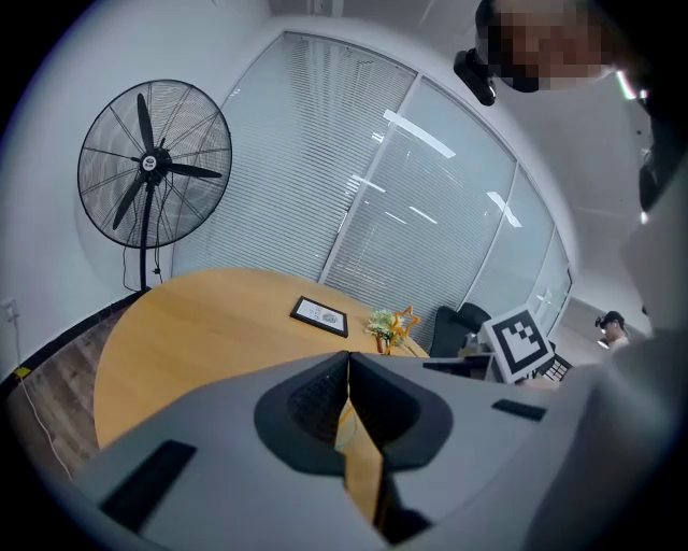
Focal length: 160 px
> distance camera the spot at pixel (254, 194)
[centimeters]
I'd estimate 81.4 centimeters.
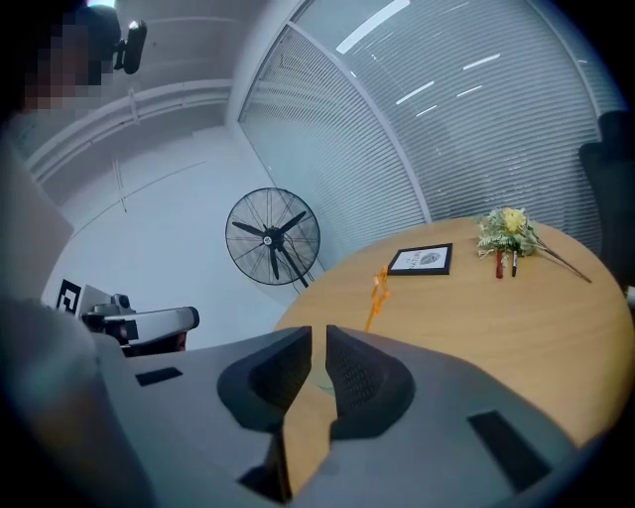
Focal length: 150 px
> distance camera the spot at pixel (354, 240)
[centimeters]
I'd estimate 113.7 centimeters.
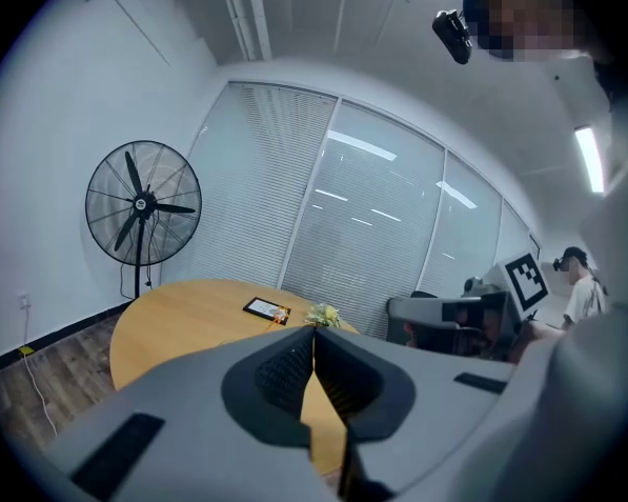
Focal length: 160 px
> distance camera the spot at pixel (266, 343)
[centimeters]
I'd estimate 8.2 centimeters.
